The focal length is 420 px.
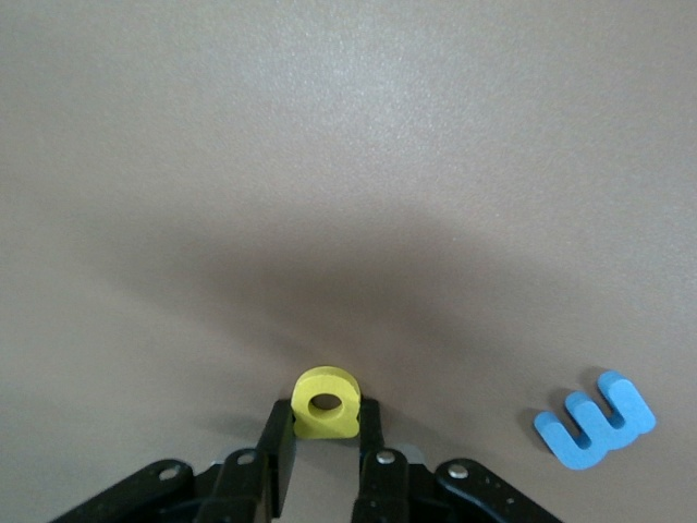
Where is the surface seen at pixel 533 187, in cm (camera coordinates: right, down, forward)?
(6.0, -2.6, 13.9)

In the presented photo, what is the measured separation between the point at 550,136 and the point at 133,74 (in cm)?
13.5

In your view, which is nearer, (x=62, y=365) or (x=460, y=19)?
(x=460, y=19)

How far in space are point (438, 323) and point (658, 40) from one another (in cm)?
11.2

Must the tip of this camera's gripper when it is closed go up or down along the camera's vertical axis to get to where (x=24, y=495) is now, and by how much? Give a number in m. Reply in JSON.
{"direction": "down", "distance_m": 0.025}

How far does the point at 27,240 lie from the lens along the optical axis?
0.469 ft

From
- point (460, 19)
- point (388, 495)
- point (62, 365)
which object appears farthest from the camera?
point (62, 365)

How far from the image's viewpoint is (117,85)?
0.438 ft

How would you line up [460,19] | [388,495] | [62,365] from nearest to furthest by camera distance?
[388,495]
[460,19]
[62,365]

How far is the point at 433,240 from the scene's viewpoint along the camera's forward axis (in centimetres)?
14.3

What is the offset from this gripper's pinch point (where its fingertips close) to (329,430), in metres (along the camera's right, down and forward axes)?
(0.002, -0.004, -0.014)

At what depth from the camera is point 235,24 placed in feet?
0.427

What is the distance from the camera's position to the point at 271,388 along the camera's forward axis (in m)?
0.153

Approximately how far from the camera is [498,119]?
135mm

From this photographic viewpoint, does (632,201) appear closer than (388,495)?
No

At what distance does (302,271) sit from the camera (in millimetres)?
145

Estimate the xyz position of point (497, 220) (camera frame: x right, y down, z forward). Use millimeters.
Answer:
(49, -15, 141)

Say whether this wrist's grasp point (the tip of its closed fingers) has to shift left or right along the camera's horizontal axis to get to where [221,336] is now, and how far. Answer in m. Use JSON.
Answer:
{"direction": "left", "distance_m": 0.036}

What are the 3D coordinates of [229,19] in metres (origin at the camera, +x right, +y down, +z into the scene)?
(-0.038, -0.077, 0.130)

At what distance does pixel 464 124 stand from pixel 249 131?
0.227 ft

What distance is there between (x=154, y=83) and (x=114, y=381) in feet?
0.344

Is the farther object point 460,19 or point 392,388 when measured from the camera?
point 392,388

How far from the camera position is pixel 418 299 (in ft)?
0.480

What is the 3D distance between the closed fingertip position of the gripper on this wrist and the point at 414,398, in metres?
0.038

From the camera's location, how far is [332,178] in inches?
5.46

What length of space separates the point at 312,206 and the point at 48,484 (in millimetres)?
147

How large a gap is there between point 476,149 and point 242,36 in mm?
82
